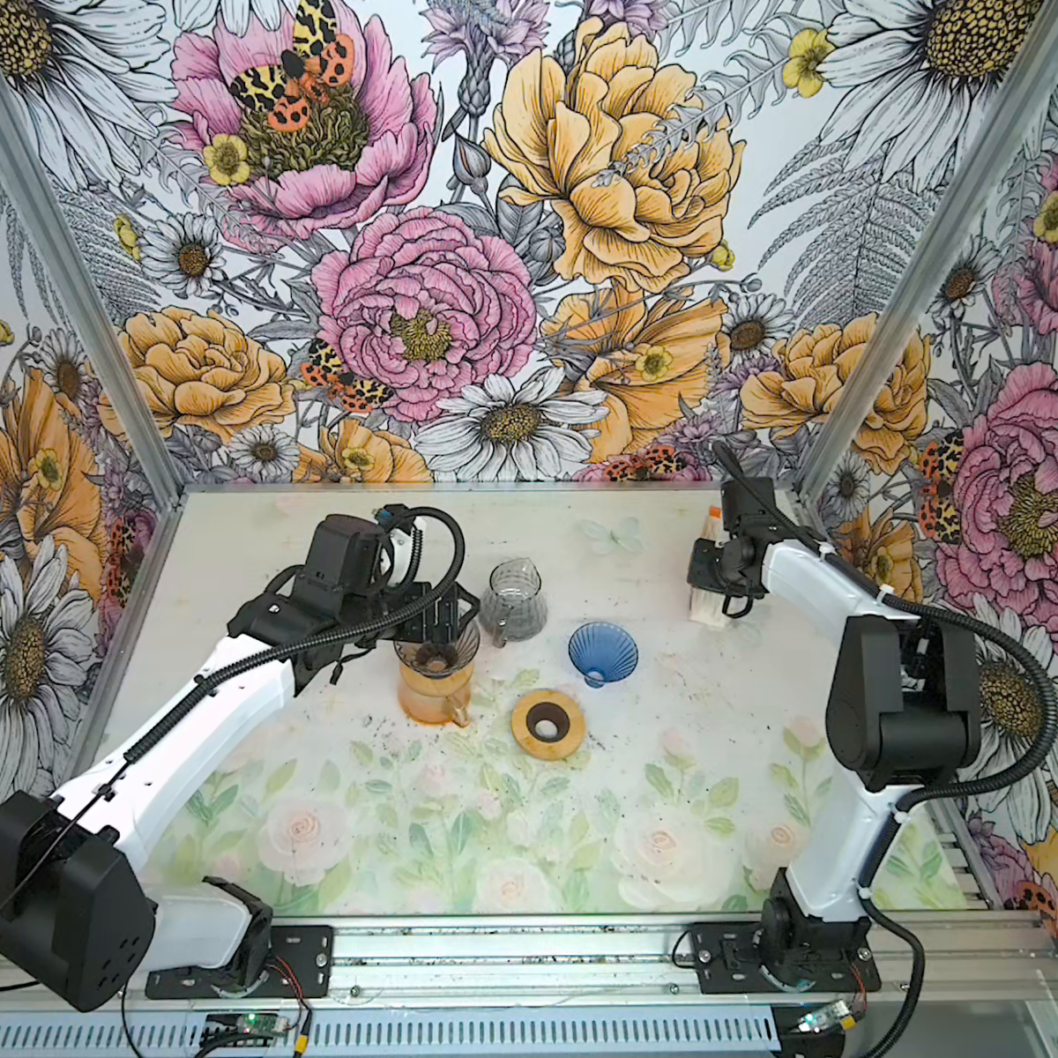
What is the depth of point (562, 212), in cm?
90.6
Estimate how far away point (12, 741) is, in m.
0.838
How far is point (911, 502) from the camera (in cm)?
101.0
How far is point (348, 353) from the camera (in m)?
1.066
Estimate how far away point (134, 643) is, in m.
1.031
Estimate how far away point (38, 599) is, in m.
0.898
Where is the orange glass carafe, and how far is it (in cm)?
(424, 699), 89.4 cm
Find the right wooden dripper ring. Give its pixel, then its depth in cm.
(548, 751), 89.2 cm
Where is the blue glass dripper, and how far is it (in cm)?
(601, 652), 97.5 cm
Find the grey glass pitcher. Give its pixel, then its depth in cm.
(521, 612), 98.9 cm
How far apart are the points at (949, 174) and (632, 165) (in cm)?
40.9
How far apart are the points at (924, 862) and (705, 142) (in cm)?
93.7
